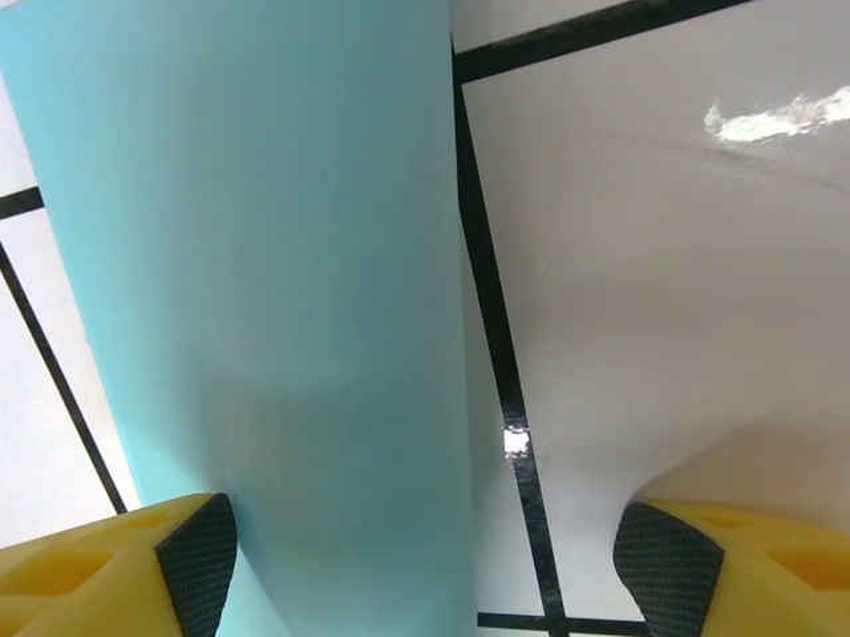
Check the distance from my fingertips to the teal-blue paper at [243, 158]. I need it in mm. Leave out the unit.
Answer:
67
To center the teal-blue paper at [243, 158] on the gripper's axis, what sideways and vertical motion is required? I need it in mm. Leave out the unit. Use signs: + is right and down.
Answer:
[-29, -60]
